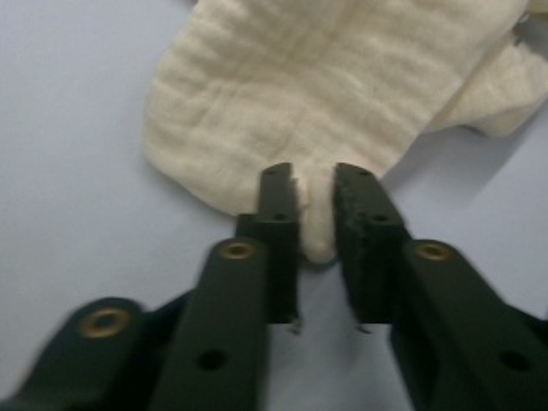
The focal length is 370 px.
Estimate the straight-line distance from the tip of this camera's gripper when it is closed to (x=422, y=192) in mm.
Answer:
34

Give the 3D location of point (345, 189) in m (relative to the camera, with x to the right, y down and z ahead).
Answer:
(0.017, -0.004, 0.089)

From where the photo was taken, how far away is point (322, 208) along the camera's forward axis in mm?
100

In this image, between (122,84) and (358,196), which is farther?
(122,84)

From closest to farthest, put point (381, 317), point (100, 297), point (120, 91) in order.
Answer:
point (381, 317)
point (100, 297)
point (120, 91)

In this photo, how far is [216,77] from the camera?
107 millimetres

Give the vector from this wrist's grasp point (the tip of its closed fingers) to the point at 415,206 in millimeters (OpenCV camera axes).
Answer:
(30, -2, 5)

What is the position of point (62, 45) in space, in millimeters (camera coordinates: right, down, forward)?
(-80, -61, 144)

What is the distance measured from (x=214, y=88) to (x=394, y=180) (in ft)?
0.207

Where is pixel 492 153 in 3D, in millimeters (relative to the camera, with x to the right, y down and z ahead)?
(75, -18, 123)

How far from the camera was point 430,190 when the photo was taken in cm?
11.8

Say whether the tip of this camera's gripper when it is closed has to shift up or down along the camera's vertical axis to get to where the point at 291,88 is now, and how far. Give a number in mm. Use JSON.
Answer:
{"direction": "up", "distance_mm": 36}

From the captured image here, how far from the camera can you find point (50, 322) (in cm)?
10.3

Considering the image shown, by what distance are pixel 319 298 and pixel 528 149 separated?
90 millimetres

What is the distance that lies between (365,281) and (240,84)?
66 mm

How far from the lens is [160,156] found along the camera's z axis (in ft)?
0.363

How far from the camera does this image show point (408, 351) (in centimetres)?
6.9

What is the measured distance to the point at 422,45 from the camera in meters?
0.096

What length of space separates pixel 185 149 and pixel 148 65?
5.3 cm

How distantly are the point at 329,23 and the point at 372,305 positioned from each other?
0.077m

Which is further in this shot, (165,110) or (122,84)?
(122,84)

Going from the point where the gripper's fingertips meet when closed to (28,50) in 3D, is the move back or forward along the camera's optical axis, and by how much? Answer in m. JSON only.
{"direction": "forward", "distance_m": 0.032}

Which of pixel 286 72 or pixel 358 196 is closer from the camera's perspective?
pixel 358 196

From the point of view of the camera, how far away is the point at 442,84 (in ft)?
0.320

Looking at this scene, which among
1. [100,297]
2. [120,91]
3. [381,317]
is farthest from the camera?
[120,91]

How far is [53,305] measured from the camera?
105mm

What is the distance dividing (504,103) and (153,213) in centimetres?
10.8
